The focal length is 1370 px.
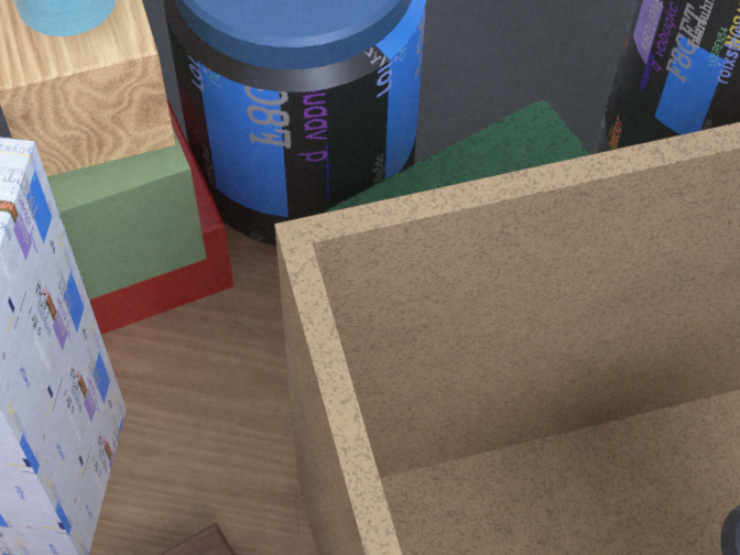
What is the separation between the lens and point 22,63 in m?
0.385

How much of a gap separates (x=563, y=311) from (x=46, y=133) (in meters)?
0.161

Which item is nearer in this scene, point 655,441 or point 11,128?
point 11,128

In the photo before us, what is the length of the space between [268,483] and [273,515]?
0.039 ft

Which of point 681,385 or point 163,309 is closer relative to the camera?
point 681,385

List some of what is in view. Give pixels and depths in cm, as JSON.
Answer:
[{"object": "cube", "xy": [78, 86], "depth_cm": 39.0}]

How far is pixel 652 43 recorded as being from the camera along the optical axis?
0.443 meters

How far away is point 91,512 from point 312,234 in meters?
0.177

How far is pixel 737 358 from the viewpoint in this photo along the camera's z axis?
0.470 meters

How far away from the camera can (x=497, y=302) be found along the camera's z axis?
38.4 cm

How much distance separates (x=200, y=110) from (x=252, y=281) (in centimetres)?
7.9

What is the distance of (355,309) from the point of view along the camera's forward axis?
0.366 metres

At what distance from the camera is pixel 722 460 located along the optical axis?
48.3cm

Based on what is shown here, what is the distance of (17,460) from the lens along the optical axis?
38.1 cm

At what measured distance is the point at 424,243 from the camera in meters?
0.345

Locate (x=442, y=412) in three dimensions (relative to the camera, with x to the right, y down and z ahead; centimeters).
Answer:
(2.3, 4.4, 44.2)

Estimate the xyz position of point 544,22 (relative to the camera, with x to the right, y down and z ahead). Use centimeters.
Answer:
(7.5, -10.9, 58.7)

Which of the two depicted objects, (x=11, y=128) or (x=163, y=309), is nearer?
(x=11, y=128)
